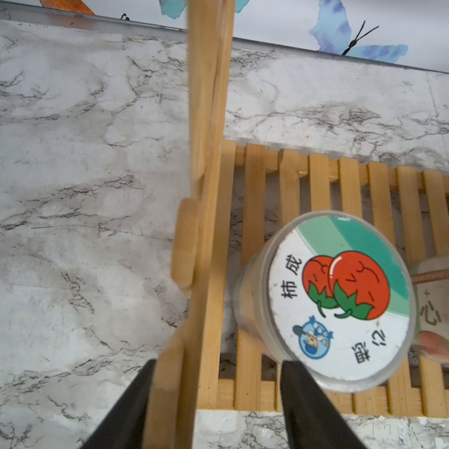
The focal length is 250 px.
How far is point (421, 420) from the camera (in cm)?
21.3
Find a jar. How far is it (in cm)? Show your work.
Pixel: (325, 304)
Endpoints: (280, 362), (389, 242)
Size in pixels = sqrt((389 - 280)^2 + (362 - 242)^2) = 162 px
Actual size: about 7.8 cm
Depth = focal length * actual size / size in pixels = 250 * 7.8 / 162 = 12.0 cm
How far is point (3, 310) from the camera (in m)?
0.199
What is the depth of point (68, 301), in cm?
20.6
